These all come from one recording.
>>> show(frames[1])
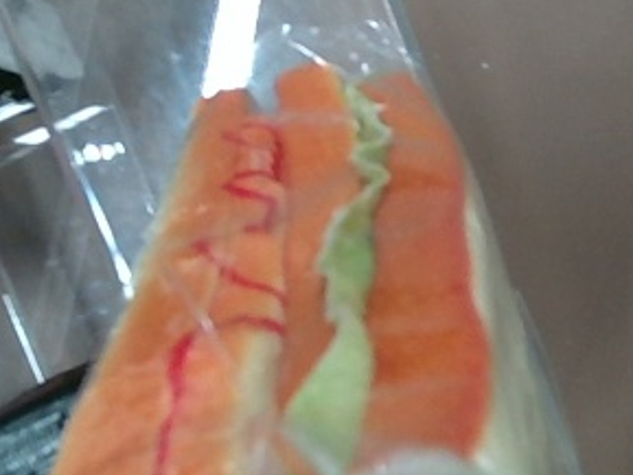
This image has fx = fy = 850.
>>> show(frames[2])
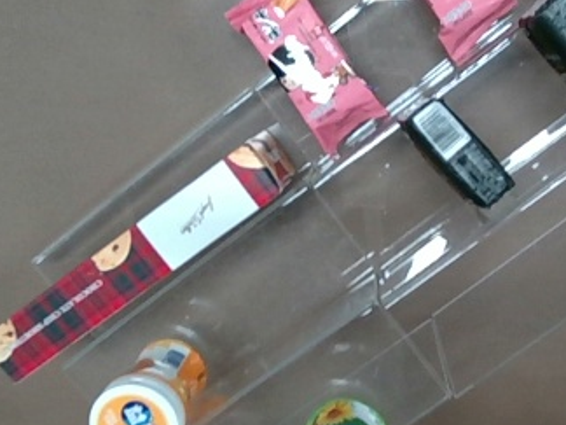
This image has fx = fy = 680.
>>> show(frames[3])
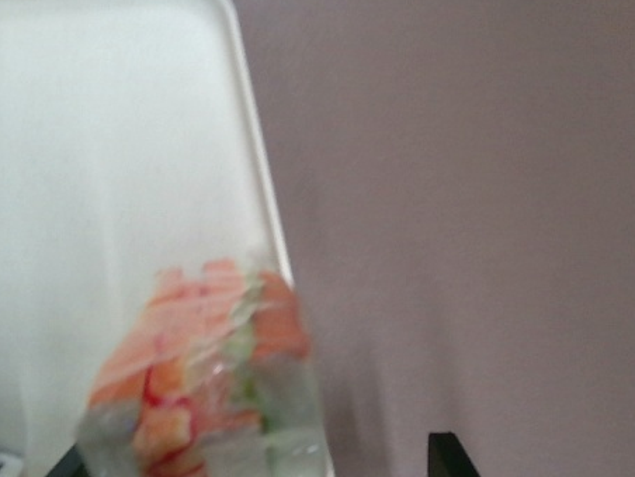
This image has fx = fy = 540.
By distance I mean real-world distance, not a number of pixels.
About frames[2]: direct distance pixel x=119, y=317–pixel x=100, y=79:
19.4 centimeters.
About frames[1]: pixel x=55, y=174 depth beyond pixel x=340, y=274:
23.3 centimeters.
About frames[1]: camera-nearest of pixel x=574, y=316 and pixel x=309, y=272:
Pixel x=309, y=272.
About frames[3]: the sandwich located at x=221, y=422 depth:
12.7 centimeters.
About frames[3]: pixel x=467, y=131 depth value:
25.2 centimeters.
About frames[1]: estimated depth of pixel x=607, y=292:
32.2 centimeters.
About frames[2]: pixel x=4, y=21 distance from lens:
56.6 centimeters.
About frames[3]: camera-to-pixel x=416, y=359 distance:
22.2 centimeters.
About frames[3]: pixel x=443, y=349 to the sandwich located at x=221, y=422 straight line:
12.3 centimeters.
